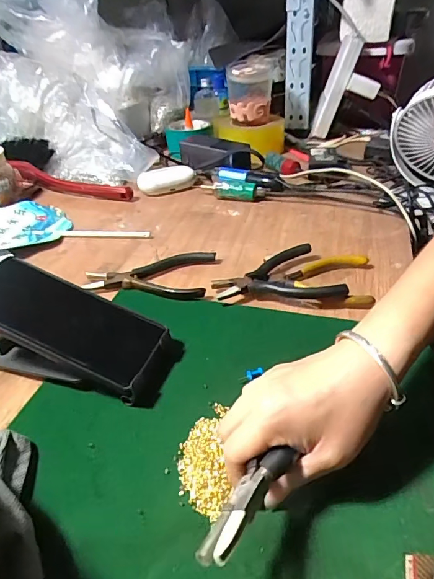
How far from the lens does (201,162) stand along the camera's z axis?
0.69m

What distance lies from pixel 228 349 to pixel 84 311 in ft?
0.43

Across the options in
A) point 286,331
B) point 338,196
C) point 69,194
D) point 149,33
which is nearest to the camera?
point 286,331

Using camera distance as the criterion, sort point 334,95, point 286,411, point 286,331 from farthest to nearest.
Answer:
point 334,95 → point 286,331 → point 286,411

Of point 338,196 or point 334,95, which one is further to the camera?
point 334,95

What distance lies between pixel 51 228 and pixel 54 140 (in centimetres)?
25.8

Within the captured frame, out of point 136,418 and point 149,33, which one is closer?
point 136,418

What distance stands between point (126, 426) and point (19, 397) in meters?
0.10

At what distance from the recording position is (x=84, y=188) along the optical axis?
2.157 ft

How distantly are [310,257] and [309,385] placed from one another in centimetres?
26.3

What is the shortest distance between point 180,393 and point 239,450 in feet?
0.34

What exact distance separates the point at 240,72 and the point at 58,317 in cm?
57.0

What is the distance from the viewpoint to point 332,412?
0.24 m

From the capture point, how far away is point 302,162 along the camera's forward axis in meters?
0.75

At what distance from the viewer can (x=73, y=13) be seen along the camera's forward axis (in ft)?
2.63

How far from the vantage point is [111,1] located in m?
0.87

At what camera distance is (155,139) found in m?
0.83

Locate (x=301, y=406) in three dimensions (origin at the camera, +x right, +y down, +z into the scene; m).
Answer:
(0.048, 0.067, 0.236)

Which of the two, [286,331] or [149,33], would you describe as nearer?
[286,331]

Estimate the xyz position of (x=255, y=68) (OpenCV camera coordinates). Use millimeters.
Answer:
(70, -397, 749)

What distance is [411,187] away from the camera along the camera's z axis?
591 mm

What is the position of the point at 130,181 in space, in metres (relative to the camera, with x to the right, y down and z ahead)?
(-0.140, -0.175, 0.674)

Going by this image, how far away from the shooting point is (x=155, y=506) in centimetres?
26.5
